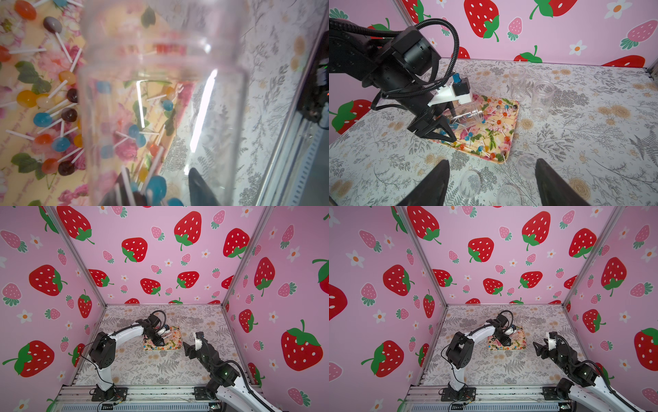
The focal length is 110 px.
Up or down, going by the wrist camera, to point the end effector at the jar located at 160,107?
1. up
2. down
1
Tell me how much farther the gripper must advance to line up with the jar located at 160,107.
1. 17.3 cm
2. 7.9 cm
2
